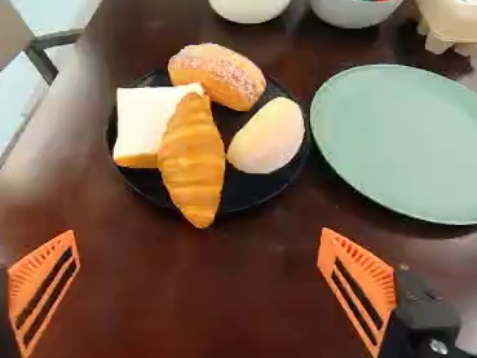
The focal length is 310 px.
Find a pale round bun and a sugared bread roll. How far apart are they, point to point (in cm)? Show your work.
Pale round bun: at (268, 136), depth ≈ 33.9 cm
Sugared bread roll: at (215, 75), depth ≈ 39.6 cm
Difference across the image ≈ 10.1 cm
Depth difference = 39.6 - 33.9 = 5.7 cm
Total distance = sqrt(difference across the image^2 + depth difference^2) = sqrt(10.1^2 + 5.7^2) = 11.6 cm
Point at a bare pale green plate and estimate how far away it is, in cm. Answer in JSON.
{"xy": [418, 138], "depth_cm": 39.5}
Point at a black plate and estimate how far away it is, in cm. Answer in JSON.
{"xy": [255, 191], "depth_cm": 34.7}
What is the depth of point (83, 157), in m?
0.389
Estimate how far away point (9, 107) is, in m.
1.496
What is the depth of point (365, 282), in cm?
13.5
